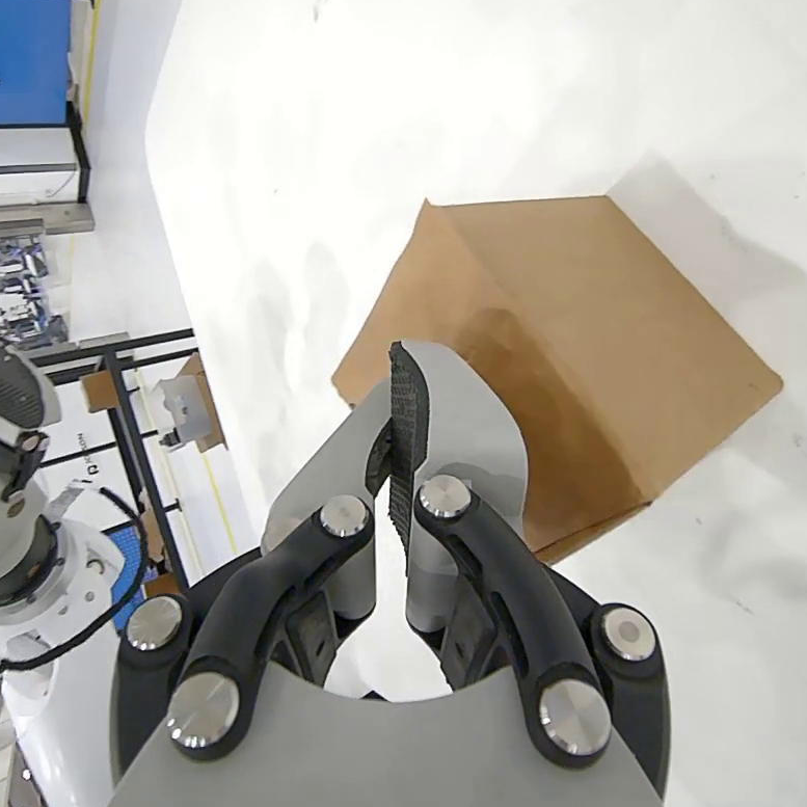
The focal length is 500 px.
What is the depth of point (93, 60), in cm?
323.1
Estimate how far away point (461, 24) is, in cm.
18.8
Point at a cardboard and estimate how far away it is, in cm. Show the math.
Position in the image: (617, 372)
Edge pixels: (413, 231), (660, 491)
Size in the image = sqrt((660 - 413)^2 + (491 - 231)^2) = 359 px
Physical size ≈ 8.6 cm
Depth = focal length * physical size / size in the image = 500 * 8.6 / 359 = 12.0 cm
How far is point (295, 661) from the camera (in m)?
0.07
